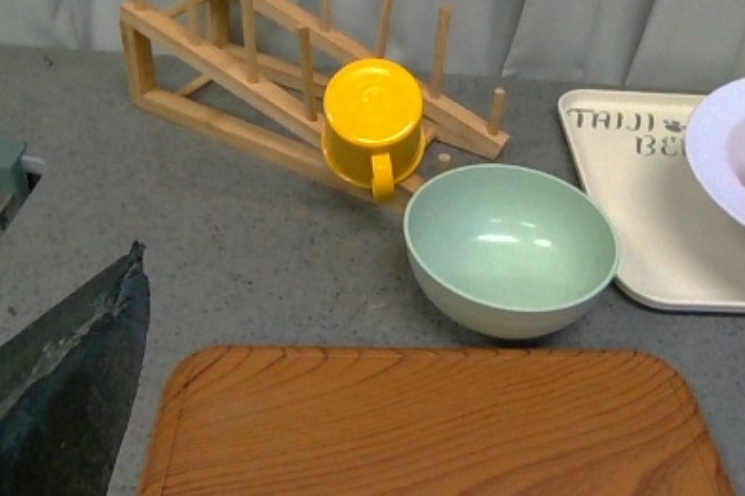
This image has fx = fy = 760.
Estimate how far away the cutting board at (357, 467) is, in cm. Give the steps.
Physical size ≈ 30.4 cm
Edges: (145, 467), (723, 467)
Size in the image = 723 - 145 = 578 px
Depth = focal length · physical size / size in the image = 760 · 30.4 / 578 = 40.0 cm
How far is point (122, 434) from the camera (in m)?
0.092
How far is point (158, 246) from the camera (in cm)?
53.6
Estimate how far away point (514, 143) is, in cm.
67.3
